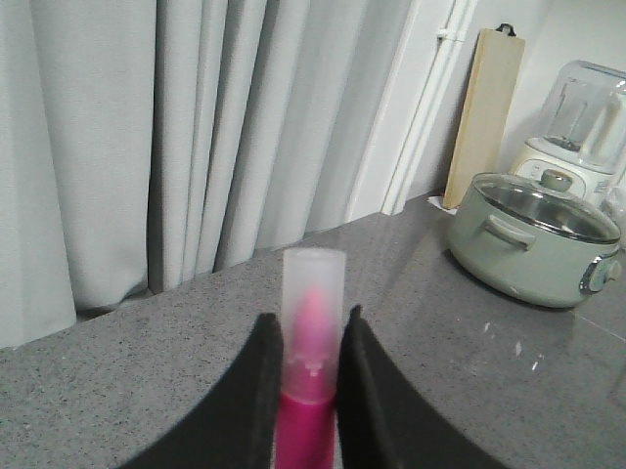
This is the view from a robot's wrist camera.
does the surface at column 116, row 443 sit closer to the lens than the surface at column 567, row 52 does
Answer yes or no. yes
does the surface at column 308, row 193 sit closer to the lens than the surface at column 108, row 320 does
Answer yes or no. no
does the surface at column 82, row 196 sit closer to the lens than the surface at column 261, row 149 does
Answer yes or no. yes
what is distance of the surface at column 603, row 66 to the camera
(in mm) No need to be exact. 1039 millimeters
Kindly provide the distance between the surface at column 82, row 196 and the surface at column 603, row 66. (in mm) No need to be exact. 1057 millimeters
